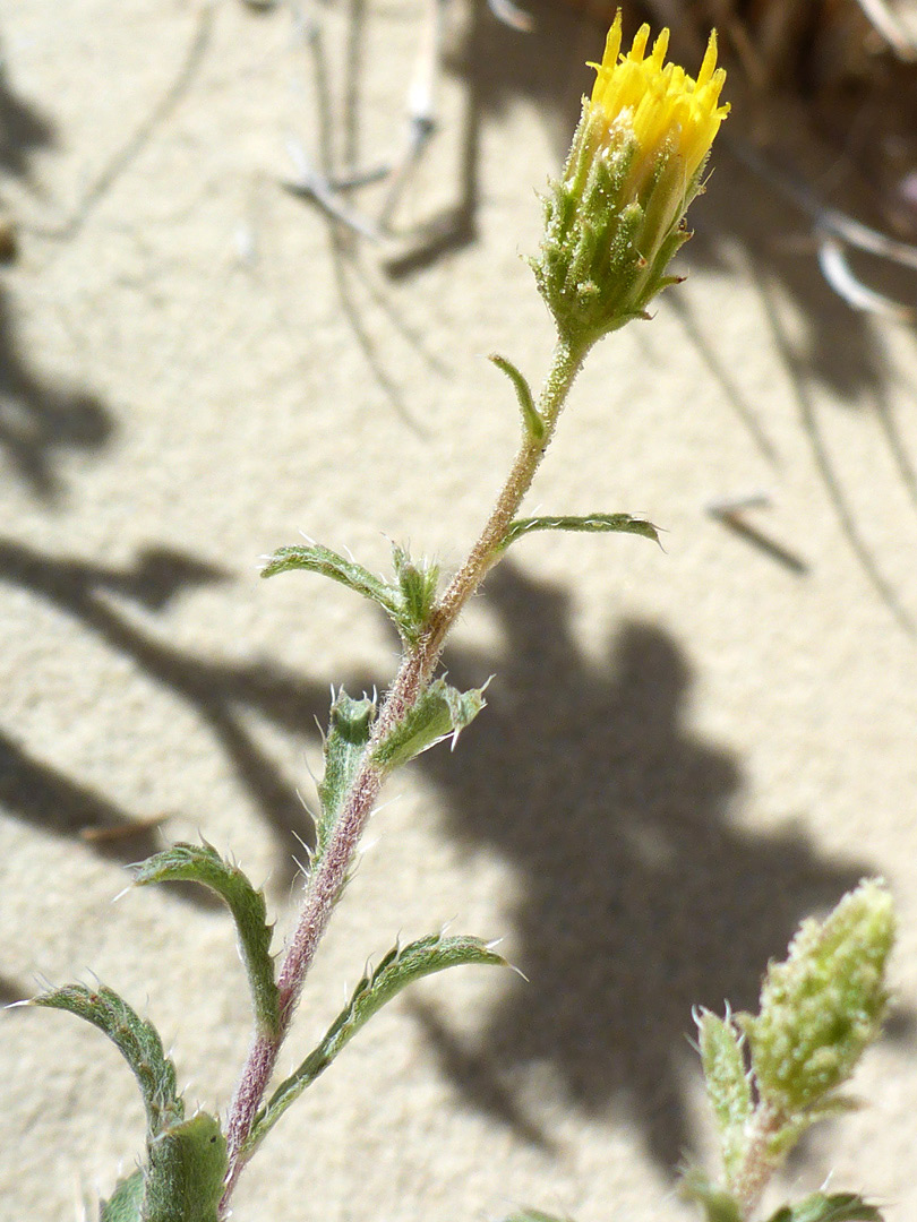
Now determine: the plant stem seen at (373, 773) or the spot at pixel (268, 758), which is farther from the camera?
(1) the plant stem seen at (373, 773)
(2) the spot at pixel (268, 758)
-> (2) the spot at pixel (268, 758)
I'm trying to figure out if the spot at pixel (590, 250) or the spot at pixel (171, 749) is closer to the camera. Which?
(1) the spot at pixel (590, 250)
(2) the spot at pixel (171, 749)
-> (1) the spot at pixel (590, 250)
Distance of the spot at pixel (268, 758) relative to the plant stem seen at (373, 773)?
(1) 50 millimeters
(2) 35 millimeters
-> (2) 35 millimeters
